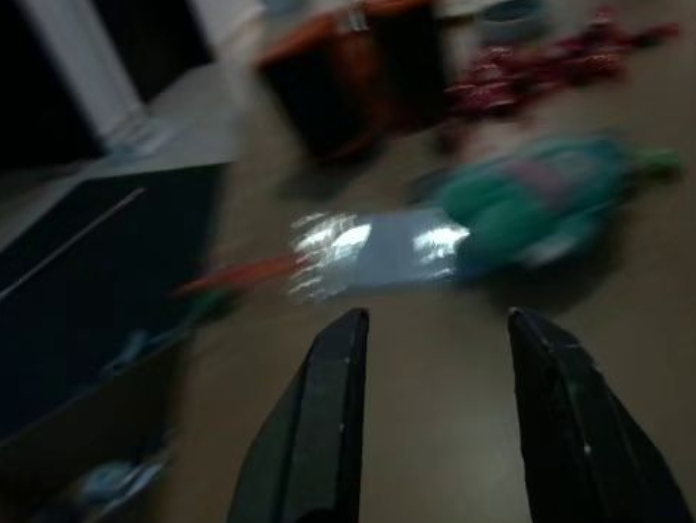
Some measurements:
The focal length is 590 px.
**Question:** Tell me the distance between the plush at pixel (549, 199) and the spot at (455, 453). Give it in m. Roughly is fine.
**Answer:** Best guess: 0.13 m.

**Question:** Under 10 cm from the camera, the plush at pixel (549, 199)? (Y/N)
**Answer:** N

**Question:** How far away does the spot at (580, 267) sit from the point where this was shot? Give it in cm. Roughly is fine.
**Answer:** It's about 29 cm away.

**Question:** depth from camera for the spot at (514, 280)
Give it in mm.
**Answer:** Depth: 294 mm.

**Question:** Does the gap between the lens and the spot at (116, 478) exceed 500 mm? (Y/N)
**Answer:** Y

